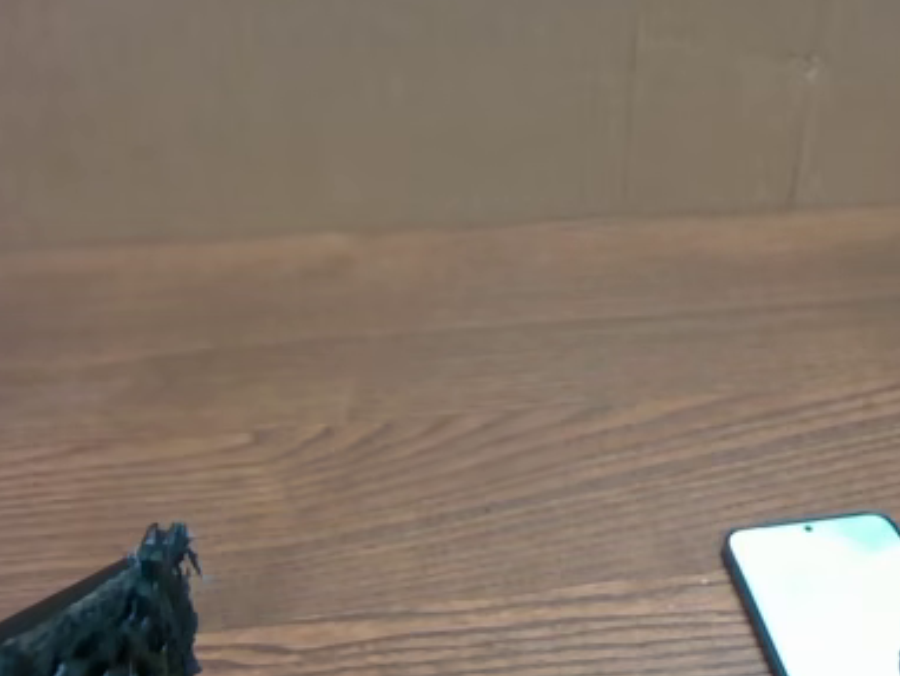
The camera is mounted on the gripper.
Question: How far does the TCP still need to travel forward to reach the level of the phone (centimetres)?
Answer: 16.1

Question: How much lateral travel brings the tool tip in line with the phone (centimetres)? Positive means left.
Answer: -10.6

